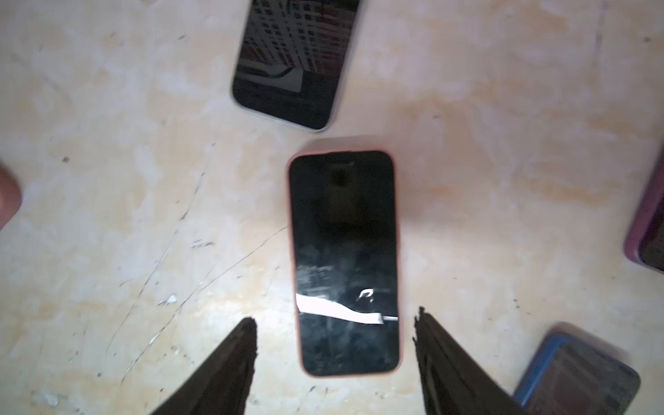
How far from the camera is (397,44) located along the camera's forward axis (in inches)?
6.33

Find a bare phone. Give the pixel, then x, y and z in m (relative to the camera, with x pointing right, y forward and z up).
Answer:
(298, 61), at (-0.025, 0.153, 0.088)

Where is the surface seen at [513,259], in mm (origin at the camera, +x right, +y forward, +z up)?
(131, 172, -40)

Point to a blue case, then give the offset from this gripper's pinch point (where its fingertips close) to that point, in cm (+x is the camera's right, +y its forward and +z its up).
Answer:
[575, 377], offset (17.3, 7.3, -6.8)

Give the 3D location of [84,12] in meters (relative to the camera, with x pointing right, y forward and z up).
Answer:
(-0.171, 0.157, 0.120)

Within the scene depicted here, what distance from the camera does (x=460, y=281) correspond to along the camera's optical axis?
173 mm

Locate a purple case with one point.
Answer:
[647, 230]

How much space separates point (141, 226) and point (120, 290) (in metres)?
0.048

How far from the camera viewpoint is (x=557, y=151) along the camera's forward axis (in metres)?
0.167

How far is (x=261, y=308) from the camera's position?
0.172 metres

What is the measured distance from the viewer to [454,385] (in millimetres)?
66

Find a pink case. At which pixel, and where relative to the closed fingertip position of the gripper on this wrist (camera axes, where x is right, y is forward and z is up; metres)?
(345, 262), offset (0.007, 0.073, 0.010)

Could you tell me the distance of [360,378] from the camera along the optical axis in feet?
0.579

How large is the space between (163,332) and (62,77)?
181 mm

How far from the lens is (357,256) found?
6.56 inches

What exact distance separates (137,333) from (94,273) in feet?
0.169

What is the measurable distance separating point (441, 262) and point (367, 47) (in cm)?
15.3

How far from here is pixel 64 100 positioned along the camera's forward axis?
6.30 inches
